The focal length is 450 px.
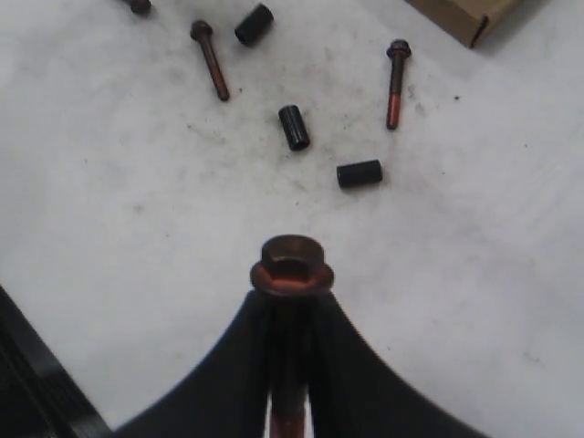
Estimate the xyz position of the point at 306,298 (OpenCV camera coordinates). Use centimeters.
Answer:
(0.3, 2.3, 10.4)

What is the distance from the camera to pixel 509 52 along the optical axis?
0.382 meters

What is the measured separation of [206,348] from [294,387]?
0.246 m

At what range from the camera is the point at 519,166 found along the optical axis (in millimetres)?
355

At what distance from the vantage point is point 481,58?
38.3 cm

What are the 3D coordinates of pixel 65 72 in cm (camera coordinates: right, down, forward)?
(-21.2, -11.8, 42.0)

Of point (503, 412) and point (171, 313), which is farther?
point (171, 313)

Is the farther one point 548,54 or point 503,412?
point 548,54

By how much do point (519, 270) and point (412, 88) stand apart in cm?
16.8

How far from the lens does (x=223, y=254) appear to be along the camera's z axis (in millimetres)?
360

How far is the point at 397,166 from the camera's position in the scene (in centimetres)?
36.5

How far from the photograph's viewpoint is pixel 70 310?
36.0 cm

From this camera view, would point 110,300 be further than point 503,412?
Yes

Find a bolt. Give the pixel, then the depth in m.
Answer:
[292,265], 0.108 m

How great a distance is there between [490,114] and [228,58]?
0.230m

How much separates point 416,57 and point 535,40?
0.325 feet

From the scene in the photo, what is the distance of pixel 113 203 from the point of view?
1.250 ft

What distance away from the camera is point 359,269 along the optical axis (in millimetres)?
346
